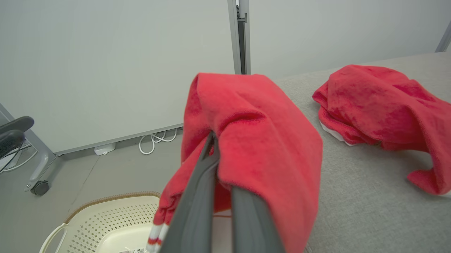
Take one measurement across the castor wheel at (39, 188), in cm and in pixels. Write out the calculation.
Actual size ≈ 6.8 cm
Edges: (35, 194), (46, 181)
Size in pixels = sqrt((46 - 35)^2 + (194 - 181)^2) = 17 px
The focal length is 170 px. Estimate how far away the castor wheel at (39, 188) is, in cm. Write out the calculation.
Distance = focal length * actual size / size in pixels = 170 * 6.8 / 17 = 68.0 cm
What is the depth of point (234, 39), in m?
0.676
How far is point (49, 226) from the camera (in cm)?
59.2
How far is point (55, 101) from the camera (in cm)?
67.2
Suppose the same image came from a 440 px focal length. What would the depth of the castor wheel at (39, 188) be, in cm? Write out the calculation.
Distance = focal length * actual size / size in pixels = 440 * 6.8 / 17 = 176.0 cm
